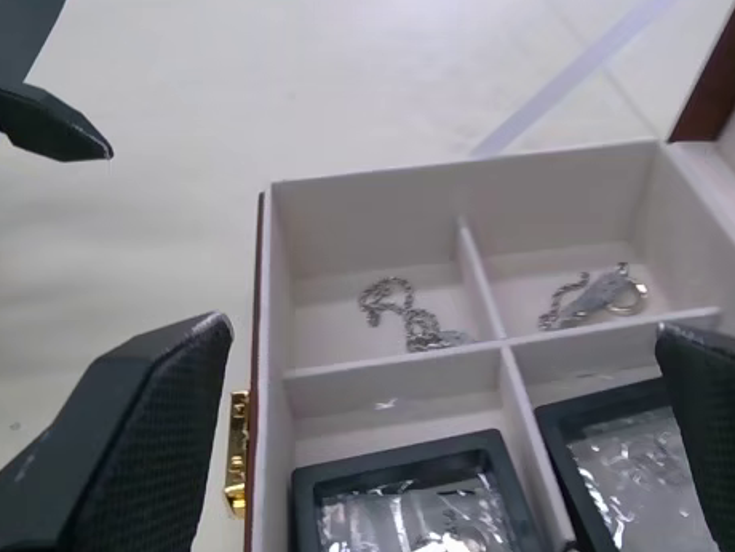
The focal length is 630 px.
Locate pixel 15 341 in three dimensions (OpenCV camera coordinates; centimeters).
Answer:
(-15.3, 2.9, 27.6)

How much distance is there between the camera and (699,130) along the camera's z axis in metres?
0.249

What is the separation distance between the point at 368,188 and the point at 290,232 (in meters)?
0.037

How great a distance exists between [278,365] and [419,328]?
0.229 ft

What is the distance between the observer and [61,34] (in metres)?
0.486

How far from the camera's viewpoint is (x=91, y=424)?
0.065 m

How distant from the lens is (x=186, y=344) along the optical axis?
84 mm

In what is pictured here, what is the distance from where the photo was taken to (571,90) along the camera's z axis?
14.78 inches

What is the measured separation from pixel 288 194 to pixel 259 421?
0.335 ft

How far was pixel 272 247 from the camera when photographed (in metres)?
0.226

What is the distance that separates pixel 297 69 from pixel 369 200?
0.656 ft

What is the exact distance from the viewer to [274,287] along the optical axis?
0.715ft

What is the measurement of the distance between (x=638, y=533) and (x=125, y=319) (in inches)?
8.60

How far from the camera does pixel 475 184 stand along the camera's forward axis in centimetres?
25.4

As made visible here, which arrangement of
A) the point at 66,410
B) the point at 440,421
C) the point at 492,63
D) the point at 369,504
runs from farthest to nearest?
1. the point at 492,63
2. the point at 440,421
3. the point at 369,504
4. the point at 66,410

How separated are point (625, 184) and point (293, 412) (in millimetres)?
167

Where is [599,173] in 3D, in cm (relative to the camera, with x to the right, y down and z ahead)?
(9.7, -4.3, 25.7)

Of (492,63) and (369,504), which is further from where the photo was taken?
(492,63)

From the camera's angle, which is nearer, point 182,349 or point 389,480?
point 182,349

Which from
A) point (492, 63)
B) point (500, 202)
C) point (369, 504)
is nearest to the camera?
point (369, 504)

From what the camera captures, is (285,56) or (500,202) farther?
(285,56)

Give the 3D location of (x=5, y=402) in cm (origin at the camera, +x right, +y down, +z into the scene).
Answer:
(-14.5, 5.1, 25.5)

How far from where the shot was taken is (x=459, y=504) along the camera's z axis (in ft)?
0.623
